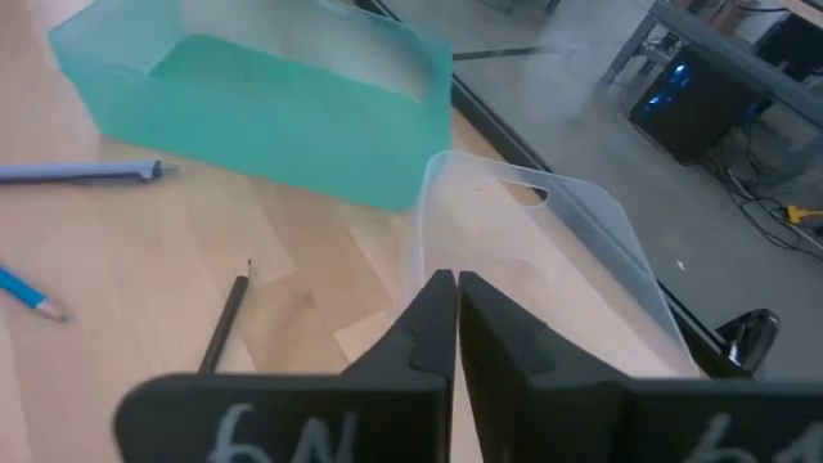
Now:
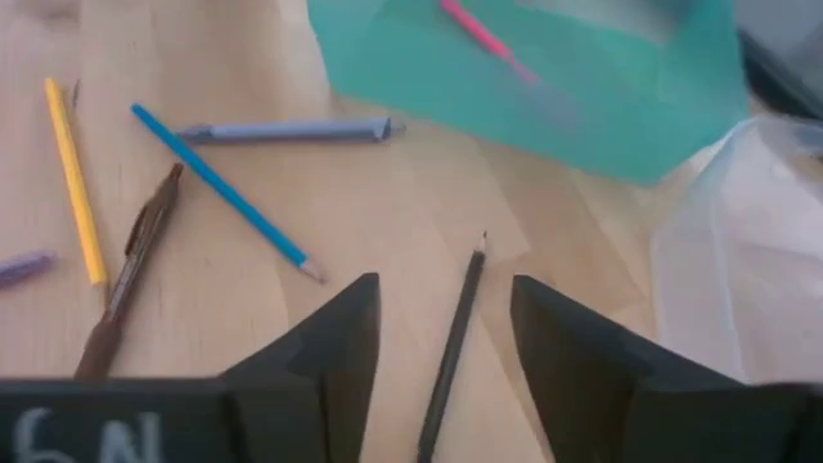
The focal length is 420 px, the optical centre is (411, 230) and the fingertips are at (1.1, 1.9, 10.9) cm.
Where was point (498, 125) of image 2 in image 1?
[266, 164]
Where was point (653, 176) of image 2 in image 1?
[403, 202]
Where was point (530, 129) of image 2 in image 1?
[294, 166]
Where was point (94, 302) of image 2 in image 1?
out of view
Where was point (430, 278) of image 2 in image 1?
[190, 306]
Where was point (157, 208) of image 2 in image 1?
out of view
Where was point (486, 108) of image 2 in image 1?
[252, 149]
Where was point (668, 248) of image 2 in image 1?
[405, 258]
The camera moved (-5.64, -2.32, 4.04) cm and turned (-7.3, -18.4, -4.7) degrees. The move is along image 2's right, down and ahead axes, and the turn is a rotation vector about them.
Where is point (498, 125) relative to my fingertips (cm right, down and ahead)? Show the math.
Match in image 1: (266, 164)
Lens distortion: small
With the camera's turn undone = (266, 164) rotated by (7.3, 18.4, 4.7) degrees = (412, 106)
Shift in x = 412 - 498 = -86 px
Pixels from centre = 412 - 411 = 1 px
Depth = (focal length * move right - pixels from centre * move ahead) / shift = (420 * (-5.64) - 1 * 4.04) / (-86) = (-2368.8 - 4.04) / (-86) = -2372.84 / (-86) = 27.6 cm
Right of the camera = (x - centre x) * depth / focal length = (498 - 411) * 27.6 / 420 = 5.7 cm
Down from the camera = (y - centre y) * depth / focal length = (125 - 230) * 27.6 / 420 = -6.9 cm
Offset = (right, down, depth) - fingertips = (5.7, -6.9, 27.6) - (1.1, 1.9, 10.9) = (4.6, -8.8, 16.7) cm
Between the fingers? no
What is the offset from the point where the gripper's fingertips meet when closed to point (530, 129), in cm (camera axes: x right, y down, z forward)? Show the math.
Match in image 1: (294, 166)
Lens distortion: small
With the camera's turn undone = (294, 166) rotated by (7.3, 18.4, 4.7) degrees = (438, 109)
Shift in x = 438 - 530 = -92 px
Pixels from centre = 438 - 411 = 27 px
Depth = (focal length * move right - pixels from centre * move ahead) / shift = (420 * (-5.64) - 27 * 4.04) / (-92) = (-2368.8 - 109.08) / (-92) = -2477.88 / (-92) = 26.9 cm
Right of the camera = (x - centre x) * depth / focal length = (530 - 411) * 26.9 / 420 = 7.6 cm
Down from the camera = (y - centre y) * depth / focal length = (129 - 230) * 26.9 / 420 = -6.5 cm
Offset = (right, down, depth) - fingertips = (7.6, -6.5, 26.9) - (1.1, 1.9, 10.9) = (6.5, -8.4, 16.0) cm
Between the fingers? no
